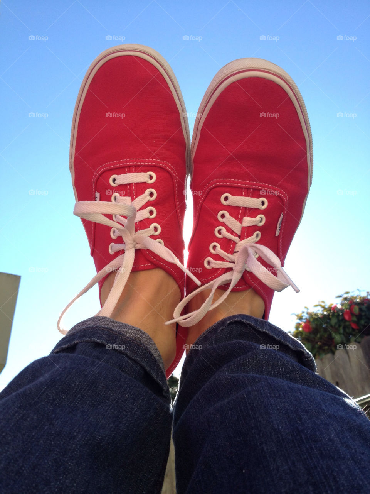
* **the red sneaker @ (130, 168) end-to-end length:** 11.1 inches
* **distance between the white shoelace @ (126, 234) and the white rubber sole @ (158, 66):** 6.0 inches
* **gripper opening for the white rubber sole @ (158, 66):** 3.8 inches
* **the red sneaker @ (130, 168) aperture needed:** 3.9 inches
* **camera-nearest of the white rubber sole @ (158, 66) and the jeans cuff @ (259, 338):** the jeans cuff
